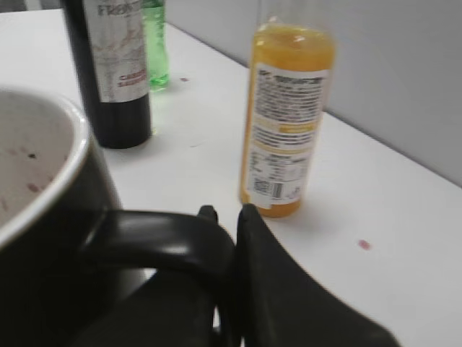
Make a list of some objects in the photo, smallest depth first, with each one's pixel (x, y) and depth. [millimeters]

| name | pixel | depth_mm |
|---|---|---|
| orange juice bottle | [292, 61] | 198 |
| dark wine bottle | [107, 39] | 261 |
| green bottle | [153, 10] | 379 |

